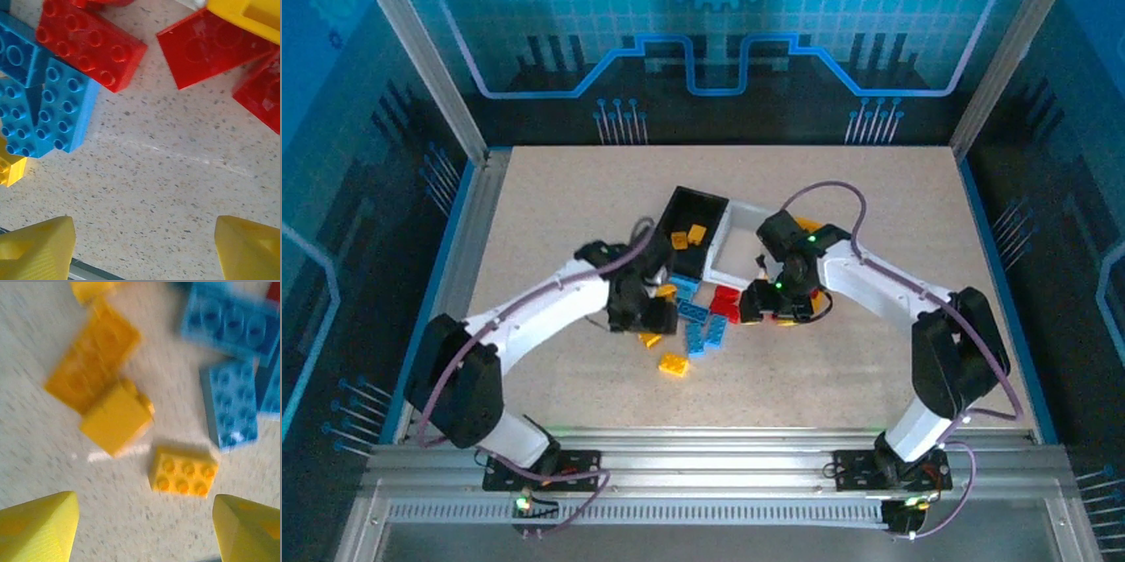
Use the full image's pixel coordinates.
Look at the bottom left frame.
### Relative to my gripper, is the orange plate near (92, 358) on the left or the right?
Left

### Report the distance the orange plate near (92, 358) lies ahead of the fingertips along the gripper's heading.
7.2 cm

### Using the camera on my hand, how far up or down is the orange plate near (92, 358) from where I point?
Up by 4.5 cm

